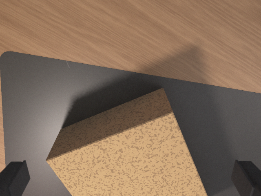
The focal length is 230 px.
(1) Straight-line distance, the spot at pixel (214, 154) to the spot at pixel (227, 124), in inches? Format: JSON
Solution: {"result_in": 1.6}
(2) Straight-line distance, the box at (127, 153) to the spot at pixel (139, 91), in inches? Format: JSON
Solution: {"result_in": 2.5}
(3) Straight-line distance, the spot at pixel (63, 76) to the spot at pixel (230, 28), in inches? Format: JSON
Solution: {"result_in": 6.1}
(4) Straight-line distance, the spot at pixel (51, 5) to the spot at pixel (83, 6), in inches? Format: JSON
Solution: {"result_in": 1.1}
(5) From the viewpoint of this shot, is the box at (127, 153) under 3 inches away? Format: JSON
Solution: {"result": false}
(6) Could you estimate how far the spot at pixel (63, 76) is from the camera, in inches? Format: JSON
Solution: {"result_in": 8.4}
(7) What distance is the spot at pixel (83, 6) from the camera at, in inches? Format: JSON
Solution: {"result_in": 7.4}
